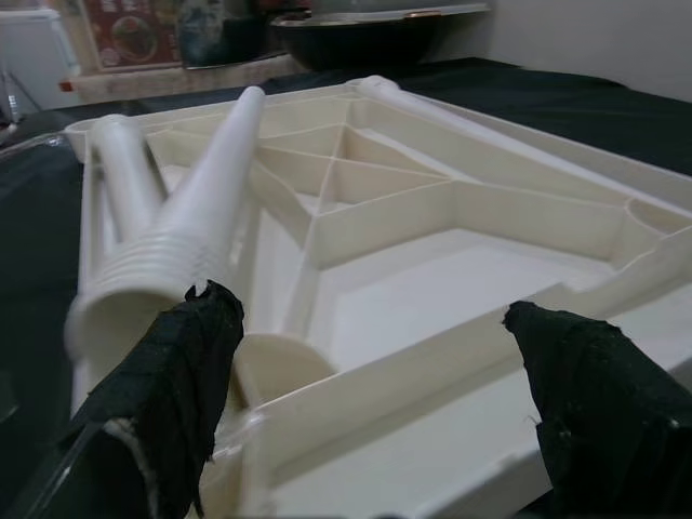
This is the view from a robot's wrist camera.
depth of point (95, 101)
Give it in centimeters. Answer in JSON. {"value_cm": 92.6}
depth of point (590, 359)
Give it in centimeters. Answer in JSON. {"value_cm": 7.4}
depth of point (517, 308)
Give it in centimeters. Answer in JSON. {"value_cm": 10.2}
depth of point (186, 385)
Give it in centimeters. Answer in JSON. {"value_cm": 7.2}
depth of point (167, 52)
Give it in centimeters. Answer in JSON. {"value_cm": 95.7}
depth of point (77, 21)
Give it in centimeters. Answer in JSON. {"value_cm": 90.2}
